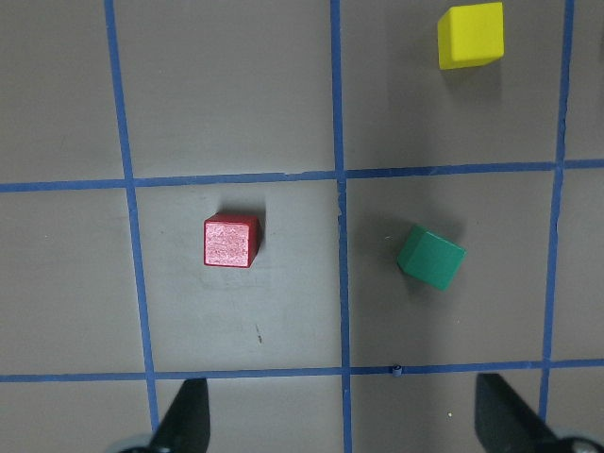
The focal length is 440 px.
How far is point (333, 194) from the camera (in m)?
0.504
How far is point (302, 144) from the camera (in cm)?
49.0
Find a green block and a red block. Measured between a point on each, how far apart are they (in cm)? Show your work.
Green block: at (428, 257), depth ≈ 47.4 cm
Red block: at (231, 236), depth ≈ 45.6 cm
Difference in the image plane ≈ 21.0 cm
Depth difference = 47.4 - 45.6 = 1.8 cm
Total distance = √(difference in the image plane² + depth difference²) = √(21.0² + 1.8²) = 21.1 cm
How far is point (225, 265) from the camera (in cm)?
46.4
